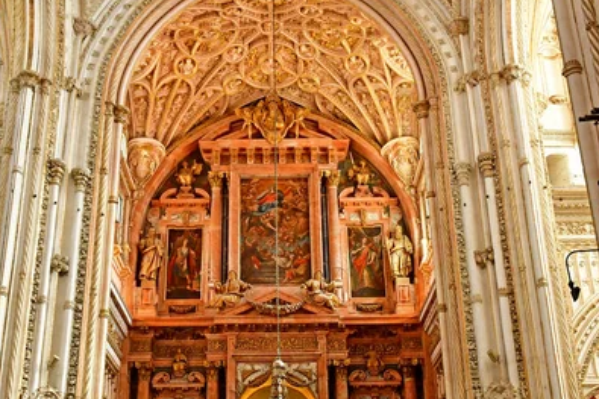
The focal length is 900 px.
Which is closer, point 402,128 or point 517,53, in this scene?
point 517,53

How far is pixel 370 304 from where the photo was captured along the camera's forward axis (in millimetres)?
23145

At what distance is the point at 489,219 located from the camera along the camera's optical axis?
15.2 meters

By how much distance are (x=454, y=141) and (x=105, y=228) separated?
6607mm

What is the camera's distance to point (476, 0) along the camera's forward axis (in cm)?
1704

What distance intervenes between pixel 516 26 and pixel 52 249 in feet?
29.1

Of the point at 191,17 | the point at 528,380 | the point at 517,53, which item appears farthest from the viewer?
the point at 191,17

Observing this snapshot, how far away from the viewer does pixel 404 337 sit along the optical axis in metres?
22.4

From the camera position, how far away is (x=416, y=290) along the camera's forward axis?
2294cm

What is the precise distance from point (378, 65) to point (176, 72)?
16.9 feet

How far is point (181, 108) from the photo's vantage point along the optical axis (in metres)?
23.9

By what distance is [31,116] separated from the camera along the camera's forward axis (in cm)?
1539

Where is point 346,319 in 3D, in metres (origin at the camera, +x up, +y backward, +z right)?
(-3.01, -22.47, 1.18)

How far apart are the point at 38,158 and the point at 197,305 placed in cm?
885

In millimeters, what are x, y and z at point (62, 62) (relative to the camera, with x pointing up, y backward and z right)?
(2503, -16434, -4341)

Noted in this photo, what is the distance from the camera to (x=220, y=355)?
22.1m

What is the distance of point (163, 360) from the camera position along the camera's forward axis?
22235mm

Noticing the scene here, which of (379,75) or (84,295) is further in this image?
(379,75)

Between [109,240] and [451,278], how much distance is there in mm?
6366

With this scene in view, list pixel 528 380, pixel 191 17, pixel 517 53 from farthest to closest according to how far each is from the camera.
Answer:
pixel 191 17
pixel 517 53
pixel 528 380

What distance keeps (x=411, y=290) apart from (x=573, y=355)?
32.3ft

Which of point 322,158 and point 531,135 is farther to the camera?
point 322,158

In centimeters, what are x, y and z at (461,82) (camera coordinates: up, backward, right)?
(218, -1690, 304)
